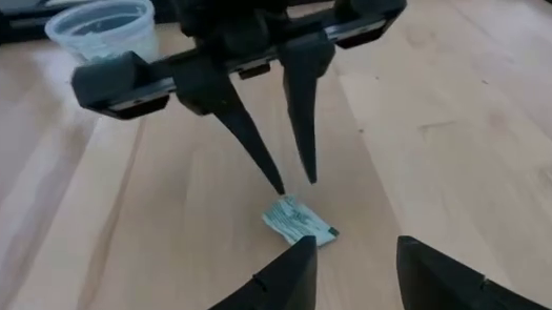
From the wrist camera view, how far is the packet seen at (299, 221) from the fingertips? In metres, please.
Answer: I estimate 0.107 metres.
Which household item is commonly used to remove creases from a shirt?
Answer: A clothes iron
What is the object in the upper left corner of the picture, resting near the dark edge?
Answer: A clear plastic cup or container
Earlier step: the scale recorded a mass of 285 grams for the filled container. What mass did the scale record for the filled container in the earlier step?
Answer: The scale recorded a mass of 285 grams.
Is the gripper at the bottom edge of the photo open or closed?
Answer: It is open.
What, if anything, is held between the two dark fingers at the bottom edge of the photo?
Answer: Nothing is held between the fingers at the bottom edge.
